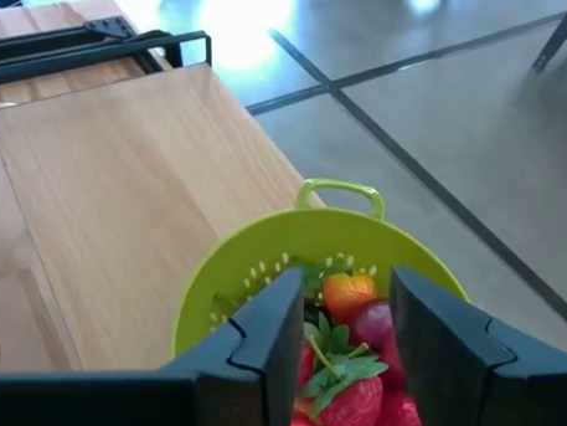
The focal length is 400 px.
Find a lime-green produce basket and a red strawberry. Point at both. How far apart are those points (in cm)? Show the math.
Lime-green produce basket: pixel (312, 234), depth ~ 24.0 cm
Red strawberry: pixel (348, 416), depth ~ 16.9 cm
Gap in the image plane ~ 7.7 cm
Depth gap = 24.0 - 16.9 = 7.1 cm
Distance = sqrt(gap in the image plane**2 + depth gap**2) = sqrt(7.7**2 + 7.1**2) = 10.5 cm
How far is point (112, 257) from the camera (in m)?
0.268
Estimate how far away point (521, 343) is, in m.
0.066
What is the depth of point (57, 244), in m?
0.267
